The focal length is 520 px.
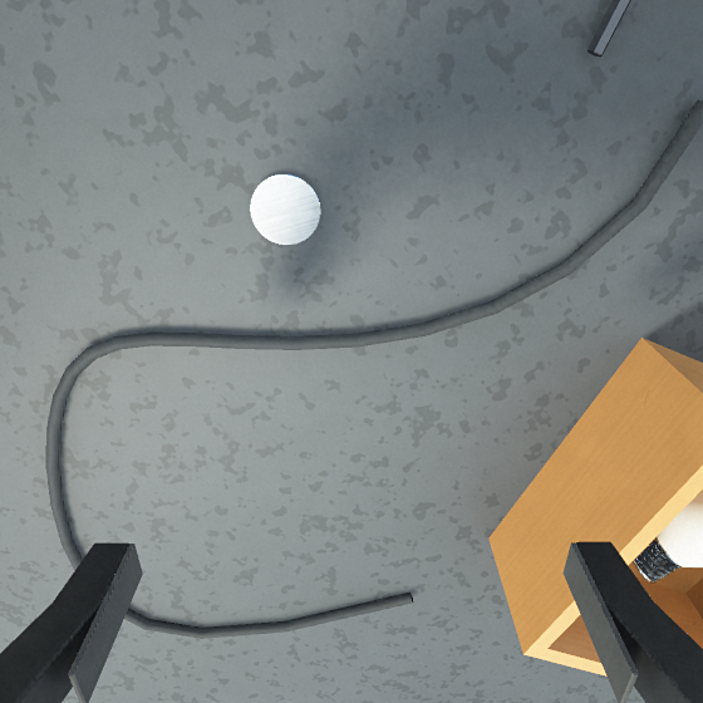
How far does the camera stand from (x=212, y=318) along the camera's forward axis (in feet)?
0.604

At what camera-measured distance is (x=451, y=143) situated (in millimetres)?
157

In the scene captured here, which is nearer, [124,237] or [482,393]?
[124,237]

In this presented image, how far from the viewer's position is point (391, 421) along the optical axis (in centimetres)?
20.6

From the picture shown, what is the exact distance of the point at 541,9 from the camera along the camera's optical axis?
0.463ft

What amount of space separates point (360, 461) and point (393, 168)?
11.5 cm

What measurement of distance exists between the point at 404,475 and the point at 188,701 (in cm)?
20.3

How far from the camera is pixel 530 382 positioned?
0.649ft

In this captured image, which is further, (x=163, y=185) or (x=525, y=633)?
(x=525, y=633)

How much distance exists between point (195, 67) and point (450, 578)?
23.3 cm

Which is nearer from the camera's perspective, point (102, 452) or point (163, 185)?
point (163, 185)

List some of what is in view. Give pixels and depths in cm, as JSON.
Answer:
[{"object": "bulb", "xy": [674, 544], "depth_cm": 20.6}, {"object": "coin", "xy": [285, 209], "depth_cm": 16.4}]

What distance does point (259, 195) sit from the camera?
0.162m

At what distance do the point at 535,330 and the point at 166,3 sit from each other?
0.496 ft

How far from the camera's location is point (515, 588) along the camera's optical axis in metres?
0.208

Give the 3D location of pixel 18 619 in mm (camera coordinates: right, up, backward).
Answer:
(-167, -134, -262)

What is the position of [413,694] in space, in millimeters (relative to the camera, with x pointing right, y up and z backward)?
(35, -195, -297)

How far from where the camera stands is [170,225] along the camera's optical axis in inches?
6.62
